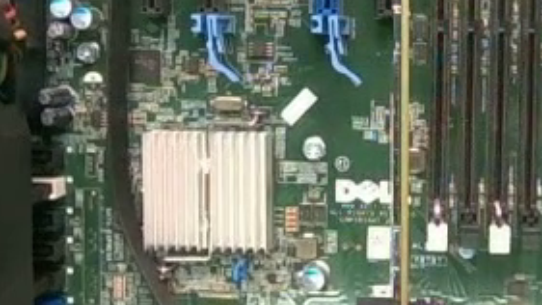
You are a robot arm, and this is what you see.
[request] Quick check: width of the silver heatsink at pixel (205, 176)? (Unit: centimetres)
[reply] The silver heatsink at pixel (205, 176): about 4.5 centimetres.
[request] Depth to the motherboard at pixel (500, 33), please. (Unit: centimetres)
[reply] That's 25.7 centimetres.
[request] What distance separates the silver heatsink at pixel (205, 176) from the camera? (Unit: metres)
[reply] It's 0.264 metres away.
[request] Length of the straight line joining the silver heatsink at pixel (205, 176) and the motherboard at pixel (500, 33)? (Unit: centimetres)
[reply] roughly 11.3 centimetres
